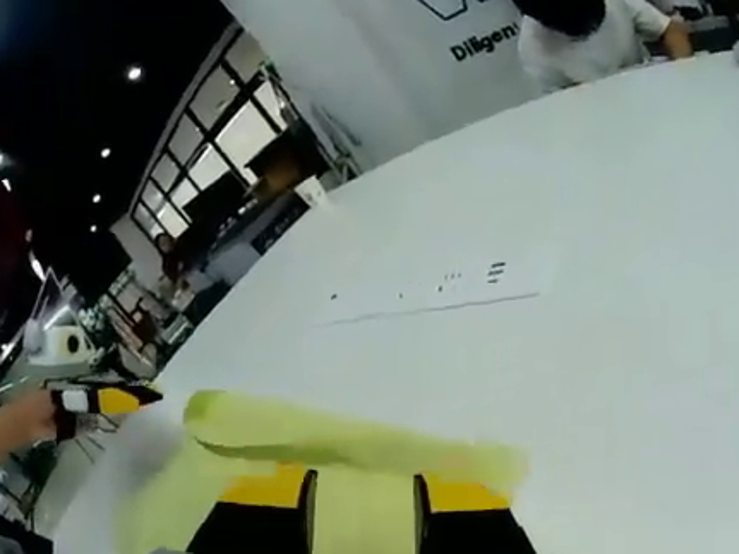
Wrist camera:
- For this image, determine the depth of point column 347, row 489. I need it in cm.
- 15.9 cm.
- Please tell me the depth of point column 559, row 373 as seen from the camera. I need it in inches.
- 5.0 in.
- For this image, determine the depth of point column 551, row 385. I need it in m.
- 0.127 m.
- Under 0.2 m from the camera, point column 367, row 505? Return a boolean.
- True
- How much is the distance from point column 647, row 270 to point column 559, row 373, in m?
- 0.060 m.
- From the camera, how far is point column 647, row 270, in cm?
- 12.2 cm.
